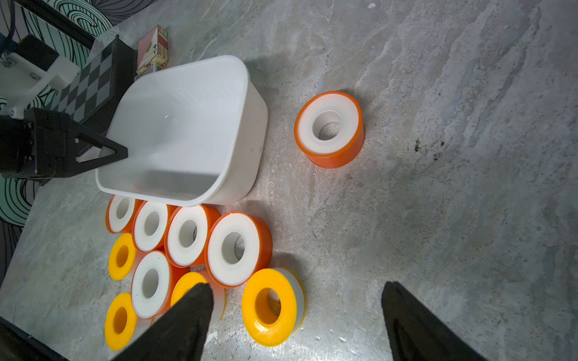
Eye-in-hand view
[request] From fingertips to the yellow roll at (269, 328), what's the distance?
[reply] approx 11.0 cm
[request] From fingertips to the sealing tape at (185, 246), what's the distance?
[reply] approx 20.3 cm
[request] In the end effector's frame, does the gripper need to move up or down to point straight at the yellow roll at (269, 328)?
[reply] down
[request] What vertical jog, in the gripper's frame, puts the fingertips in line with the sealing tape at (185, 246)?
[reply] down: 9.2 cm
